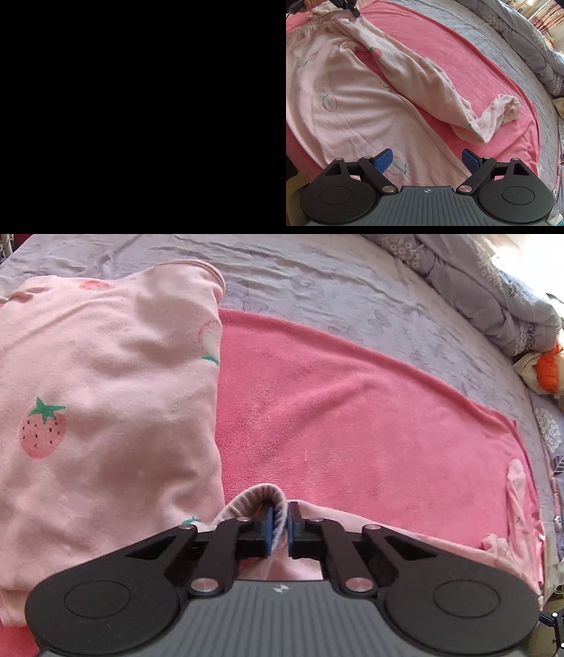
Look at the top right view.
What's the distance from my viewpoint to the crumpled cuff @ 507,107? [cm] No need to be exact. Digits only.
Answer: 29
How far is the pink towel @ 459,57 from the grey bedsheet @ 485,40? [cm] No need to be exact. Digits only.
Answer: 27
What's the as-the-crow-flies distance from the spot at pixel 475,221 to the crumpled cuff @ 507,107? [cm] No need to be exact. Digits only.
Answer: 32
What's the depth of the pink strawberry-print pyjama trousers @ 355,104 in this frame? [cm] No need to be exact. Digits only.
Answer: 17
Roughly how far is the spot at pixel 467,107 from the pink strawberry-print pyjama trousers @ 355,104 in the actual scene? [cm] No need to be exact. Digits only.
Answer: 21
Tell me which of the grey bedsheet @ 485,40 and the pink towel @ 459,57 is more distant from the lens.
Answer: grey bedsheet
